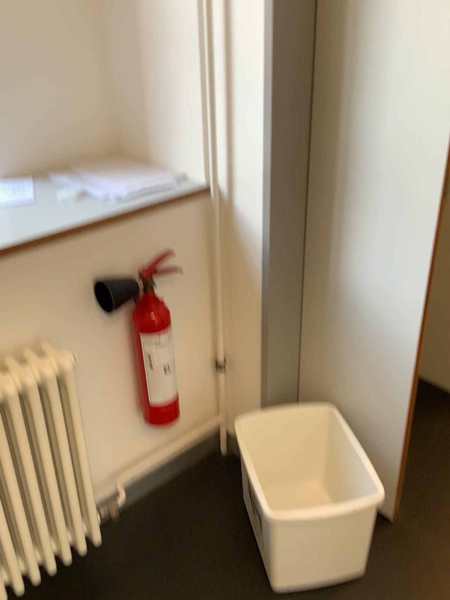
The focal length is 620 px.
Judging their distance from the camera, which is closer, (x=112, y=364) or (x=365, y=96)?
(x=365, y=96)

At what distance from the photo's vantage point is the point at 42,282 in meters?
1.53

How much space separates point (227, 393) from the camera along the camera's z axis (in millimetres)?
2118

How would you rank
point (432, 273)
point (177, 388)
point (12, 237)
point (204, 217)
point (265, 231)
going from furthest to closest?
1. point (432, 273)
2. point (177, 388)
3. point (204, 217)
4. point (265, 231)
5. point (12, 237)

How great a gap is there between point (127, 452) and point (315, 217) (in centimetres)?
92

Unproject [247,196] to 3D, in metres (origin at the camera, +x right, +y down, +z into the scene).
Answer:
(0.06, -0.28, 1.68)

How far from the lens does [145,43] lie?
5.78ft

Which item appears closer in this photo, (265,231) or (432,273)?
(265,231)

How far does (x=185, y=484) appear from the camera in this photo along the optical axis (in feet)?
6.76

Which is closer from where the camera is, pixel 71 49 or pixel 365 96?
pixel 365 96

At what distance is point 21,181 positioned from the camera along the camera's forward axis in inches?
72.0

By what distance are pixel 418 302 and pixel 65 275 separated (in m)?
0.89

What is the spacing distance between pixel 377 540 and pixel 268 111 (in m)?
1.26

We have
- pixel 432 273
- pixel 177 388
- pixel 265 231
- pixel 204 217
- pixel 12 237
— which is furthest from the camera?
pixel 432 273

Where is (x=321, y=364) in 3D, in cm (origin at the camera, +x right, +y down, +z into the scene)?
(30, 20, 192)

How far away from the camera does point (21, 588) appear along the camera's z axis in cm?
165

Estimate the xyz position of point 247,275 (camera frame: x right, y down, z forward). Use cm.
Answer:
(7, -7, 182)

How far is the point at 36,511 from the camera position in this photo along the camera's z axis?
154cm

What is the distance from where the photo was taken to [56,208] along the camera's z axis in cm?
159

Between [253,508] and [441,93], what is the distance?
112 cm

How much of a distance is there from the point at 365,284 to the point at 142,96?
86 centimetres

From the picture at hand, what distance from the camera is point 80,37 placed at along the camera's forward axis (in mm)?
1865

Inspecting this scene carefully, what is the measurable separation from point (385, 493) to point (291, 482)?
300 millimetres
